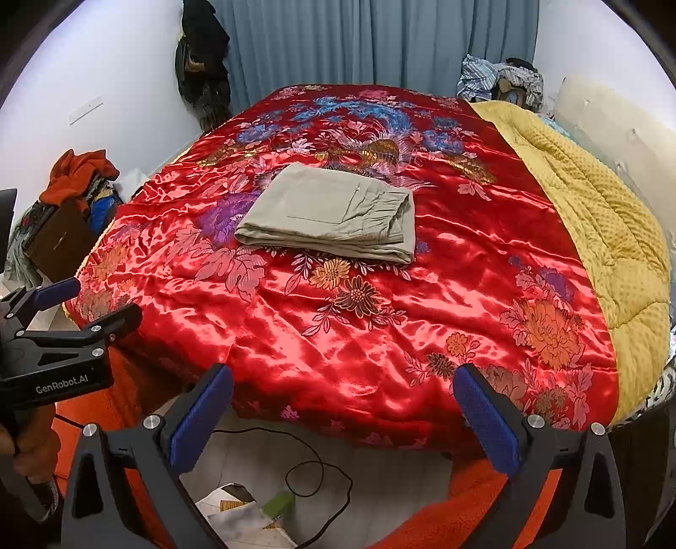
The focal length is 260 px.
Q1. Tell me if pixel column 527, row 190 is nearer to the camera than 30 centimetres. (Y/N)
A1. N.

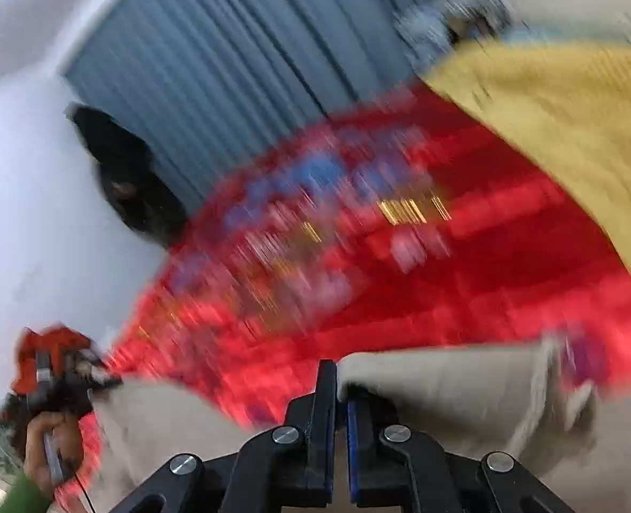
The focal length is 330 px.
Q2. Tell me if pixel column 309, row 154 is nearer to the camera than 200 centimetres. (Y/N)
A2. Y.

